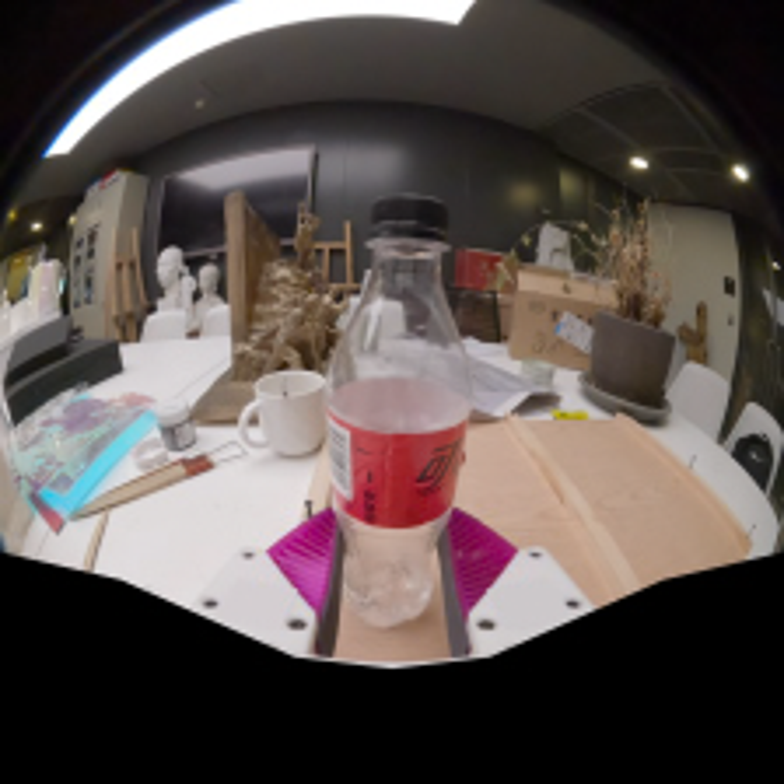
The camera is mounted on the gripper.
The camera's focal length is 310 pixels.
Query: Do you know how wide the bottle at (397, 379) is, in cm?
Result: approx. 4.5 cm
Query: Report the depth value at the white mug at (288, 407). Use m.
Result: approx. 0.326 m
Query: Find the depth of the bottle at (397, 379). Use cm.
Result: approx. 8.8 cm
